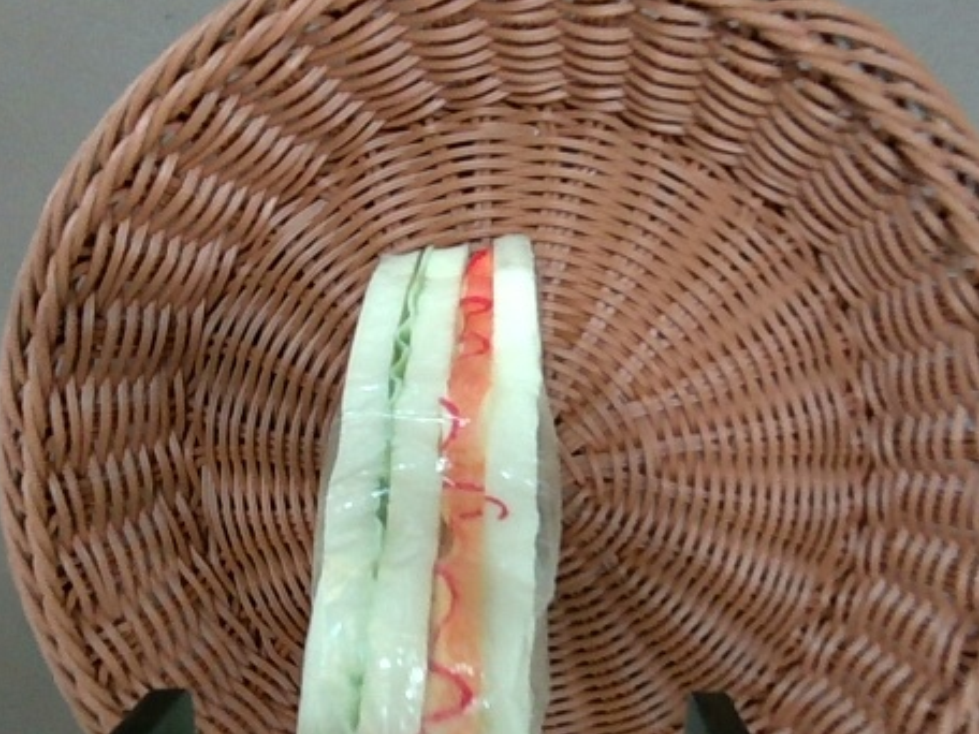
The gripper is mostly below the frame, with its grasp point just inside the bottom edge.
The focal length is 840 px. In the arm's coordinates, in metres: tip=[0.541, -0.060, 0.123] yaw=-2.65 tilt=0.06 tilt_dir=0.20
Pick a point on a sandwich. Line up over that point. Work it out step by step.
Sandwich: at (428, 559)
Spot straight below the gripper: (447, 701)
Gap right in the image ≈ -0.006 m
Gap up in the image ≈ 0.023 m
Image right, in the arm's axes = (cos(yaw), sin(yaw)) = (cos(-2.65), sin(-2.65)) = (-0.882, -0.472)
Image up, in the arm's axes = (-sin(yaw), cos(yaw)) = (0.472, -0.882)
Move = gap right × image right + gap up × image up = -0.006 × (-0.882, -0.472) + 0.023 × (0.472, -0.882) = (0.016, -0.017) m
Target = tip + move = (0.541, -0.060) + (0.016, -0.017) = (0.557, -0.077) m
Distance to move = √(0.016² + (-0.017)²) = 0.023 m
Lined up before the move (within 0.02 m)? 0.023 ≥ 0.02, so no
